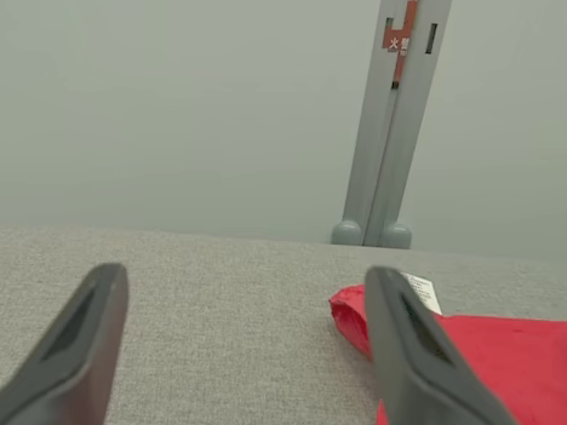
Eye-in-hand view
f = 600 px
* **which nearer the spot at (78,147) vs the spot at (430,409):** spot at (430,409)
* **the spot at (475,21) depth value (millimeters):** 726
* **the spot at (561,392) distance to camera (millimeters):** 307
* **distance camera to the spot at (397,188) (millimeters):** 809
